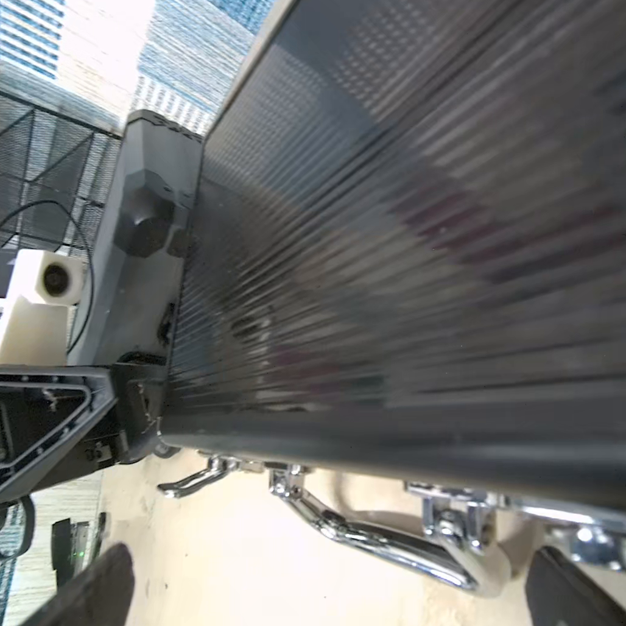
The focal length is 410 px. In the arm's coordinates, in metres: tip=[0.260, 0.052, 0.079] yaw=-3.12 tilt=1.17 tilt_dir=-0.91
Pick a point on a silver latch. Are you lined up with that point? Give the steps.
Silver latch: at (452, 519)
Going straight down, the gripper lands at: (465, 557)
Error right in the image ≈ 0.005 m, ignoring height (the point only appears left of the landing spot because of the viewpoint)
Error up in the image ≈ 0.010 m
Image right, in the arm's axes = (cos(yaw), sin(yaw)) = (cos(-3.12), sin(-3.12)) = (-1.000, -0.022)
Image up, in the arm's axes = (-sin(yaw), cos(yaw)) = (0.022, -1.000)
Move = error right * image right + error up * image up = 0.005 * (-1.000, -0.022) + 0.010 * (0.022, -1.000) = (-0.005, -0.010) m
Goal = tip + move = (0.260, 0.052) + (-0.005, -0.010) = (0.255, 0.042) m
Length of the move = sqrt((-0.005)^2 + (-0.010)^2) = 0.011 m
Lined up (within 0.02 m)? 0.011 < 0.02, so yes
